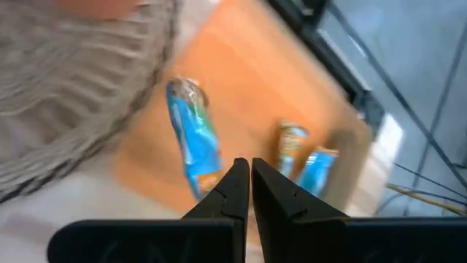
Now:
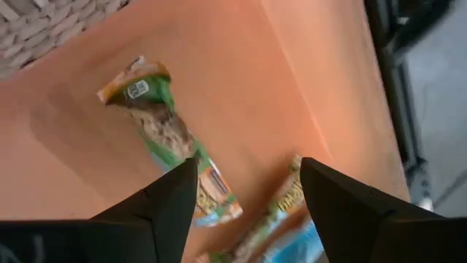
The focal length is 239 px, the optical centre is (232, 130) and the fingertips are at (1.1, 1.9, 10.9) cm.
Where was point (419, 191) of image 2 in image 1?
[375, 112]
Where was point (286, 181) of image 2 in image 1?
[281, 136]
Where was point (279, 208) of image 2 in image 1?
[284, 155]
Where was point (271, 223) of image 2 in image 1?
[284, 166]
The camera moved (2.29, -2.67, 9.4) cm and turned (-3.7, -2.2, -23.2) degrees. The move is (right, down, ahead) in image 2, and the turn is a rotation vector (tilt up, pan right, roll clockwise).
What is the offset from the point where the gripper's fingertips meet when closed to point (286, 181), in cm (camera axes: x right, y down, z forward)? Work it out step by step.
Match in image 1: (281, 136)
Lens distortion: small
Corrected for the turn = (281, 136) rotated by (3.7, 2.2, 23.2) degrees = (287, 142)
Parallax in y = 142 − 181 = -39 px
Pixels from centre = 142 − 130 = 12 px
Depth = (focal length × move down − pixels from centre × move ahead) / parallax = (239 × (-2.67) − 12 × 9.4) / (-39) = (-638.13 − 112.8) / (-39) = -750.93 / (-39) = 19.3 cm
Right of the camera = (x − centre x) × depth / focal length = (286 − 232) × 19.3 / 239 = 4.4 cm
Down from the camera = (y − centre y) × depth / focal length = (181 − 130) × 19.3 / 239 = 4.1 cm
Offset = (right, down, depth) − fingertips = (4.4, 4.1, 19.3) − (1.1, 1.9, 10.9) = (3.3, 2.2, 8.4) cm
If I closed now, would that point be between the fingertips? no
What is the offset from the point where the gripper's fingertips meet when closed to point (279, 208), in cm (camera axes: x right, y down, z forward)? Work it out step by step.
Match in image 1: (284, 155)
Lens distortion: small
Corrected for the turn = (284, 155) rotated by (3.7, 2.2, 23.2) degrees = (282, 160)
Parallax in y = 160 − 208 = -48 px
Pixels from centre = 160 − 130 = 30 px
Depth = (focal length × move down − pixels from centre × move ahead) / parallax = (239 × (-2.67) − 30 × 9.4) / (-48) = (-638.13 − 282) / (-48) = -920.13 / (-48) = 19.2 cm
Right of the camera = (x − centre x) × depth / focal length = (279 − 232) × 19.2 / 239 = 3.8 cm
Down from the camera = (y − centre y) × depth / focal length = (208 − 130) × 19.2 / 239 = 6.3 cm
Offset = (right, down, depth) − fingertips = (3.8, 6.3, 19.2) − (1.1, 1.9, 10.9) = (2.7, 4.4, 8.3) cm
If I closed now, would that point be between the fingertips? no
